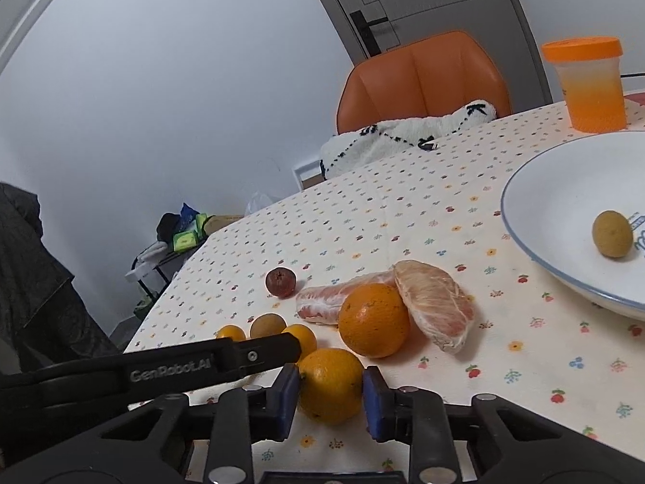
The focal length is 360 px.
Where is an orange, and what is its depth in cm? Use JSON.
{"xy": [330, 385], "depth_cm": 13.5}
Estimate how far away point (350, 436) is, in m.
0.166
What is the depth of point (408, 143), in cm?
78.5
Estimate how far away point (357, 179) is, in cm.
47.6
